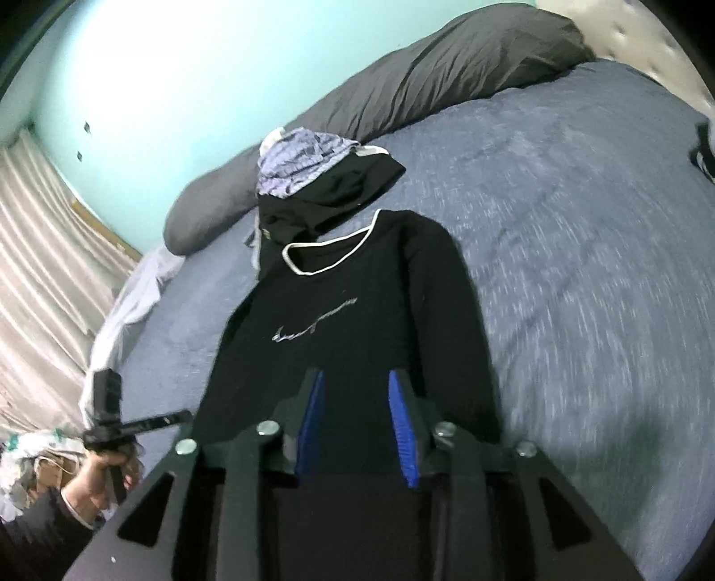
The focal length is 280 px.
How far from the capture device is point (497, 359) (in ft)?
0.651

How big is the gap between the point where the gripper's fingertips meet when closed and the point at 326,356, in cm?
14.0

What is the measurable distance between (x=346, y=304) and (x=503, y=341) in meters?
0.163

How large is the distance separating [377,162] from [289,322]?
359 mm

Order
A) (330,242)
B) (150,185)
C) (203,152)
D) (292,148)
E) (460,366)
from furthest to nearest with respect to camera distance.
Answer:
(150,185)
(203,152)
(292,148)
(330,242)
(460,366)

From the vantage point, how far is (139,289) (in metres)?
1.152

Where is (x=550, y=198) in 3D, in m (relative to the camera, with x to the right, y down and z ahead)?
(0.230, -0.127, 0.248)

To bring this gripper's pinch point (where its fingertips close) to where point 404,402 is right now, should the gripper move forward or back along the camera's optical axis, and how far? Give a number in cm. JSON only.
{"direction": "back", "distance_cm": 3.4}

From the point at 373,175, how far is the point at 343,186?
6.4 centimetres

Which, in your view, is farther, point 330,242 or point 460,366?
point 330,242

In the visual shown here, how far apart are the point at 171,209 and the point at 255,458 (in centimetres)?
135.4

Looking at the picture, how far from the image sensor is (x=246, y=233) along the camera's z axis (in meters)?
0.781

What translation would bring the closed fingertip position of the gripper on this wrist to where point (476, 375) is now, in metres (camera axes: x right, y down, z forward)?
(0.091, 0.017, 0.062)

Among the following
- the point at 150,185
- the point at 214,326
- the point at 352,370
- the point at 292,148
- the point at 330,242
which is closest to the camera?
the point at 352,370

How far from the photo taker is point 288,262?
430 mm

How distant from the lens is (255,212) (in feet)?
2.830

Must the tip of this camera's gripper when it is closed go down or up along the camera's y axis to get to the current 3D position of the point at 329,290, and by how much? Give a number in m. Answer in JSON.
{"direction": "up", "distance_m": 0.055}

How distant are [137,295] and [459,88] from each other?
1633 mm

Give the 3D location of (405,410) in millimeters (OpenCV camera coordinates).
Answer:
(17, 37, 91)

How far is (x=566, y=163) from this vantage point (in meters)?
0.257

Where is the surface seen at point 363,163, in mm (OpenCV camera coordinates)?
(16, -296, 519)

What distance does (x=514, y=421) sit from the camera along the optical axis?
0.534 feet

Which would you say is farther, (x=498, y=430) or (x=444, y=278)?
(x=444, y=278)

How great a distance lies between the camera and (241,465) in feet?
0.199

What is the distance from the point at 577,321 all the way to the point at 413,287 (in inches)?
6.24

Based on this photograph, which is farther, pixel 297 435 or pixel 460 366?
pixel 460 366

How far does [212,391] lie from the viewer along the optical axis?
0.318m
